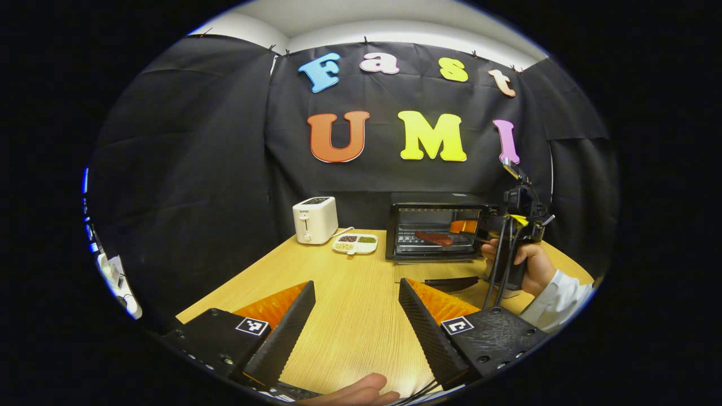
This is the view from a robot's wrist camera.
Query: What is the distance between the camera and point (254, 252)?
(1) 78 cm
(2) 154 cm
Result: 1
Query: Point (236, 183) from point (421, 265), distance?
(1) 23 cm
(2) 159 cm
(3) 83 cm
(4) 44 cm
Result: 3
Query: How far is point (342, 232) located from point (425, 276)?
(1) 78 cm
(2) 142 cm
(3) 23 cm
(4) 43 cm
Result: 4
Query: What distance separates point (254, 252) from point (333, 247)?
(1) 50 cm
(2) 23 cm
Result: 1
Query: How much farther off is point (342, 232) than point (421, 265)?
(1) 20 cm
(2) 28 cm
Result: 2
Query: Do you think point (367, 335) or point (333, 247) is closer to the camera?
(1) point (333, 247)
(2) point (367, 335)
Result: 2
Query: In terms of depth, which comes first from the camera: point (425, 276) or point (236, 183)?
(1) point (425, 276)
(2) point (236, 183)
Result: 1
